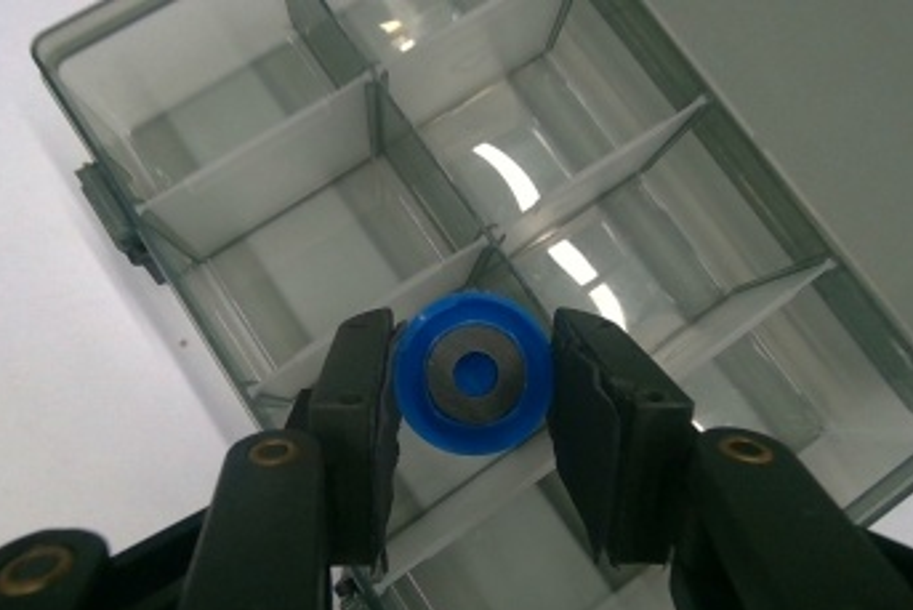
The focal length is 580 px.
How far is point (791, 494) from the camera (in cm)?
5.8
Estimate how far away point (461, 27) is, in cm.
14.0
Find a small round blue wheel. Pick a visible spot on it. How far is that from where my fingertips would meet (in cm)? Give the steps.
Where the fingertips would meet: pixel (468, 353), depth ≈ 11.2 cm
Small round blue wheel: pixel (472, 366), depth ≈ 9.1 cm
Forward = object depth - fingertip depth = 9.1 - 11.2 = -2.1 cm
Right of the fingertips ≈ -0.1 cm
Down from the fingertips ≈ 0.1 cm
Total distance = √(forward² + right² + down²) = √((-2.1)² + (-0.1)² + 0.1²) = 2.1 cm
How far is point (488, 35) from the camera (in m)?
0.151
